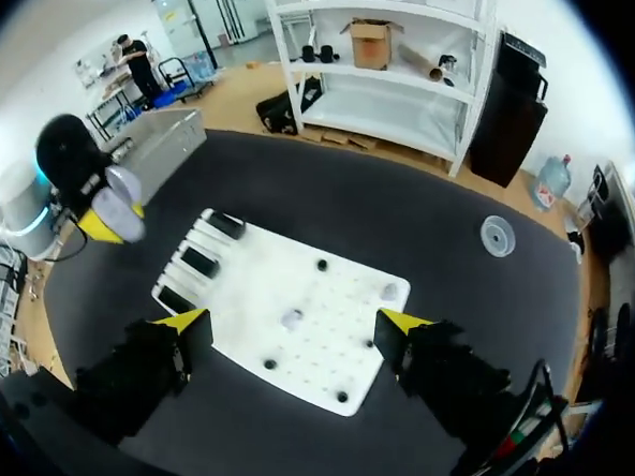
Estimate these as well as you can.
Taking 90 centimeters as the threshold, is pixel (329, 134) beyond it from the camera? Yes
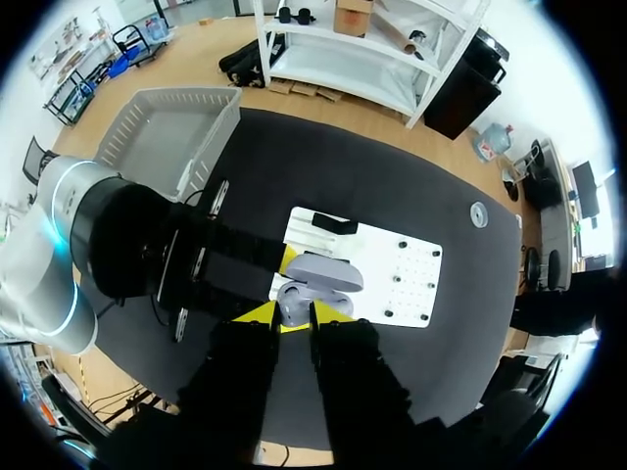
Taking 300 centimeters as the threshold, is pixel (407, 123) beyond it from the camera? No
